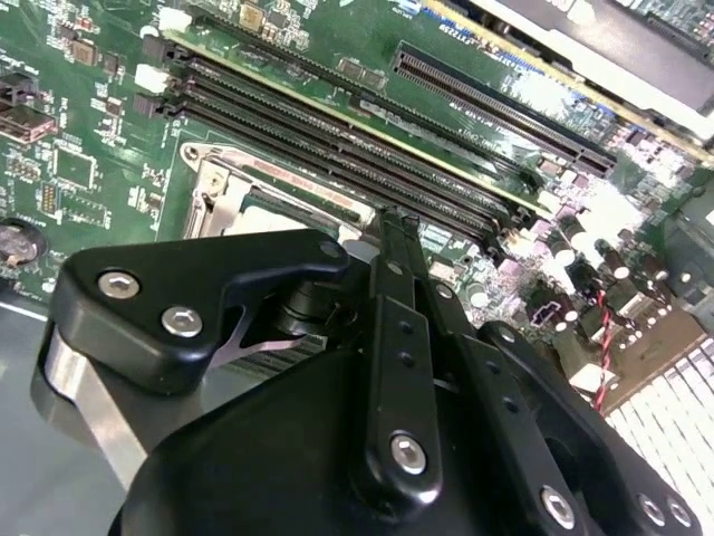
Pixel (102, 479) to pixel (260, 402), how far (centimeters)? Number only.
16.5
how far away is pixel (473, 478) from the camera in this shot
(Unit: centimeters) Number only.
7.4
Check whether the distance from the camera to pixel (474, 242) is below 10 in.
Yes.
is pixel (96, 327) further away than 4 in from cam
No.
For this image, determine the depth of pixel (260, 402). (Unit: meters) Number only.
0.069
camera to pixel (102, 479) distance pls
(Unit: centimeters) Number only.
18.6
